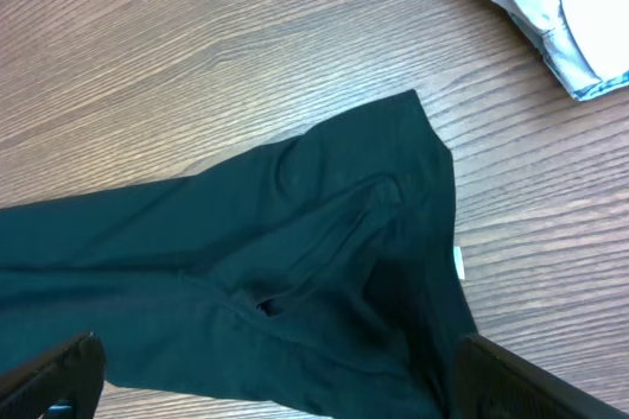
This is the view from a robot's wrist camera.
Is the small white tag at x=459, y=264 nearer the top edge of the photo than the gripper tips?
Yes.
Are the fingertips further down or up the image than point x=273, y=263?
Down.
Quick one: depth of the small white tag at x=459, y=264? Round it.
30 cm.
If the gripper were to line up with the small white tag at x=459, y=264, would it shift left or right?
Right.
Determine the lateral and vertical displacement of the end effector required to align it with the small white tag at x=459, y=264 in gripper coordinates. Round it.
Right: 14 cm, then down: 9 cm.
